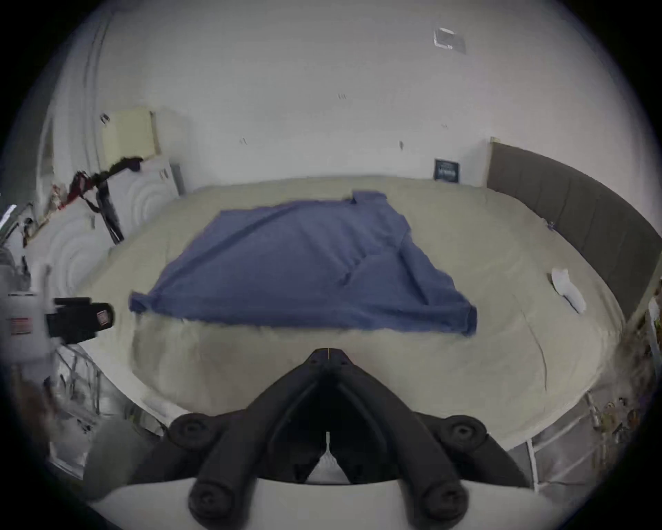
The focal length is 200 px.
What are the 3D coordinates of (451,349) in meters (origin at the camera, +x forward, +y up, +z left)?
(0.218, -0.114, -0.163)

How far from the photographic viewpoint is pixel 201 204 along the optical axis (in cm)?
80.0

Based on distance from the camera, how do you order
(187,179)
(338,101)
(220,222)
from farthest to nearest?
(187,179)
(338,101)
(220,222)

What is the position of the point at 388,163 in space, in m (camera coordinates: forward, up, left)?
(1.027, 0.604, -0.338)

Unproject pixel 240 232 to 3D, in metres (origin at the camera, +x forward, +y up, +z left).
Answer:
(0.482, 0.089, 0.241)

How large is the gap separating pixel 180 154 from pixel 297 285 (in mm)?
1569

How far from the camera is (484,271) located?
0.33m

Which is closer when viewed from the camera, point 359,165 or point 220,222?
point 220,222

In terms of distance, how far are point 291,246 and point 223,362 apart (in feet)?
0.89

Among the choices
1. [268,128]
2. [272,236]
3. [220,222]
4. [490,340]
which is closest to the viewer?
[490,340]

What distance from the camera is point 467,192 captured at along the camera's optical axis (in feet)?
2.47

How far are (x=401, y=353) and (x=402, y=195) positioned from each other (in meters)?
0.64

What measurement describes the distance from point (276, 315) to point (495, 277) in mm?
427

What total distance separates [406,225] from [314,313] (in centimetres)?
30.7

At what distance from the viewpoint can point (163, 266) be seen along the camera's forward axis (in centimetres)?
38.9

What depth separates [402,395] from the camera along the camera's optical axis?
18.3cm

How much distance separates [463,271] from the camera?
0.34 meters

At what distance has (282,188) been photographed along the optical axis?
87.3cm

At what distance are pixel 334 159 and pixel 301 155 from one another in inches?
7.90

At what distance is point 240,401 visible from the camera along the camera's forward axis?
180 mm

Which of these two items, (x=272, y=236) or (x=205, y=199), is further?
(x=205, y=199)

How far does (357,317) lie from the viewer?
25.9cm

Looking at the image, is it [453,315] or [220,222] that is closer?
[453,315]
